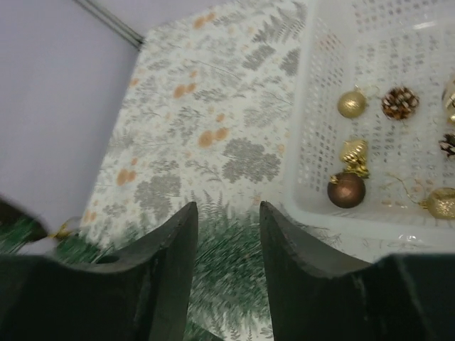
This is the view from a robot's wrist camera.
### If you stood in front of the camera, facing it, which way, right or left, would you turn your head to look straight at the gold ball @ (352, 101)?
left

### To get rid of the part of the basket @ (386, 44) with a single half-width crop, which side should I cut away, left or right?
right

